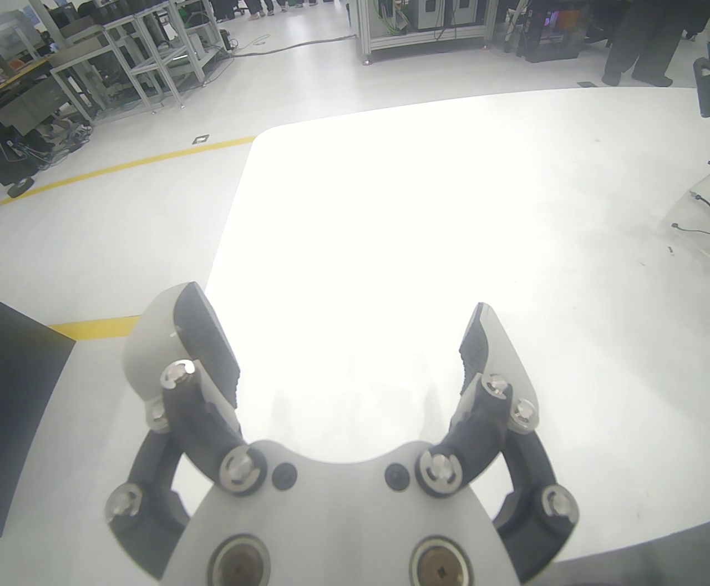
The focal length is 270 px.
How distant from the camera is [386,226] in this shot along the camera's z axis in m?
0.30

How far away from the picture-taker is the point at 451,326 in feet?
0.74

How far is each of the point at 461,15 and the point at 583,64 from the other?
3.865 ft

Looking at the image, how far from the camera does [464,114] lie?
0.42 meters

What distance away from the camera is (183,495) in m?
0.18

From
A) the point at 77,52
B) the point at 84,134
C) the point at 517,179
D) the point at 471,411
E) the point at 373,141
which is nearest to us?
the point at 471,411

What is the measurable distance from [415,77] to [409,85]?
17.1 cm

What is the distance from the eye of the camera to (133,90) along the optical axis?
2.98m

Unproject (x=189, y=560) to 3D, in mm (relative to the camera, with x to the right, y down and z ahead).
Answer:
(-30, 51, 46)

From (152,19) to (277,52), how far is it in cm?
135.5

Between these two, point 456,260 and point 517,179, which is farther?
point 517,179

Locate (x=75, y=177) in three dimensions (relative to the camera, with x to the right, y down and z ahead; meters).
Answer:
(-2.374, -1.023, 2.167)

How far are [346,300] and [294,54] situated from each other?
154.29 inches

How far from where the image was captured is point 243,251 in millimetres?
307

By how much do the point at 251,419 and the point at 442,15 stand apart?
3507 millimetres

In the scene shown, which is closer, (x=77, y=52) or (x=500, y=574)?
(x=500, y=574)

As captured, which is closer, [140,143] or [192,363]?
[192,363]

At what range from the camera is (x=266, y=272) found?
28.6cm

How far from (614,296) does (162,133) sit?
3174 millimetres

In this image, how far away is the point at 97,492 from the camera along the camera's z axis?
2.753 feet

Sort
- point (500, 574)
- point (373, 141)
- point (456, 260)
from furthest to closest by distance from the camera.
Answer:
point (373, 141), point (456, 260), point (500, 574)

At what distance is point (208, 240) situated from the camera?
1.43 m

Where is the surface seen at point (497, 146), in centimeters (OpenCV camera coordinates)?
(21.6, -20.6, 36.2)
